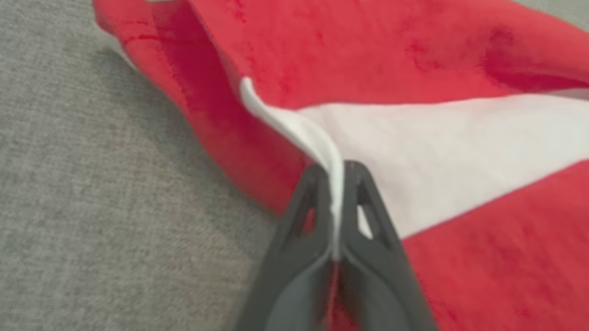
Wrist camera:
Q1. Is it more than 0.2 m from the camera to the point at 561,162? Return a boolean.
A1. False

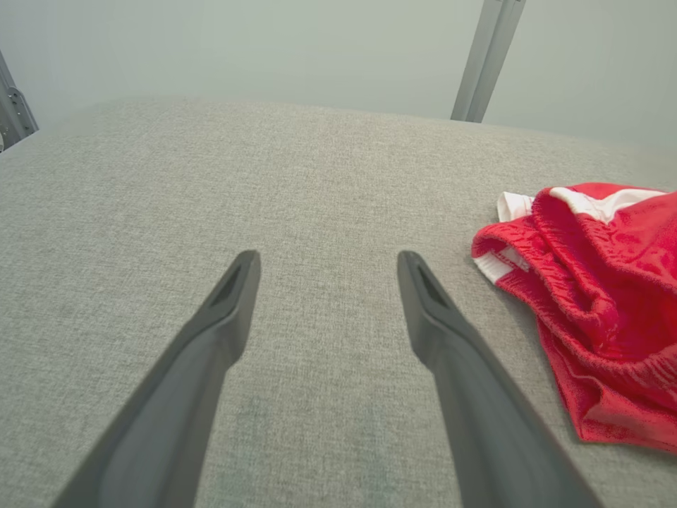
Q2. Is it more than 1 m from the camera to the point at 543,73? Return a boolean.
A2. False

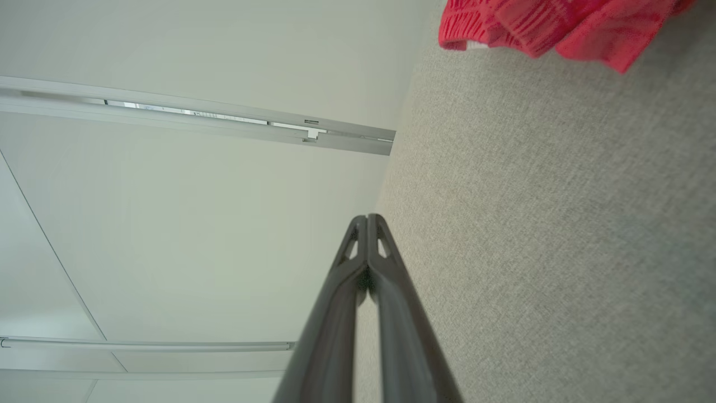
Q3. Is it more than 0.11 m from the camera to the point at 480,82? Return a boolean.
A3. True

